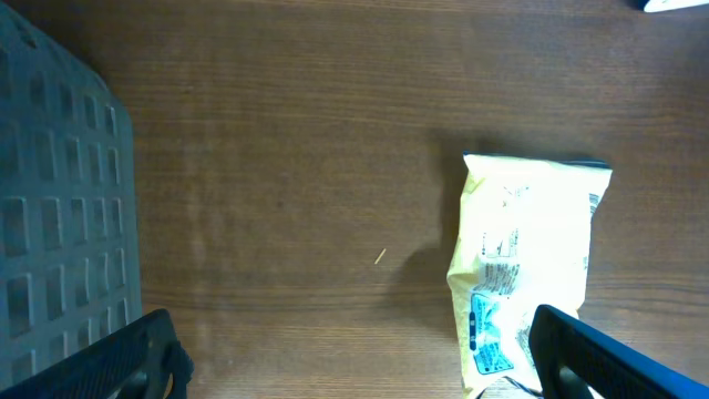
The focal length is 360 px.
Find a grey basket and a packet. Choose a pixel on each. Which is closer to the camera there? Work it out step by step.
Grey basket: pixel (70, 278), depth ≈ 21.7 cm
Packet: pixel (530, 198), depth ≈ 29.4 cm
Depths: 21.7 < 29.4
Closer: grey basket
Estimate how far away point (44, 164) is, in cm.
20.0
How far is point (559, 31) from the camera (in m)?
0.325
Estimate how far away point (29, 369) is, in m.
0.179
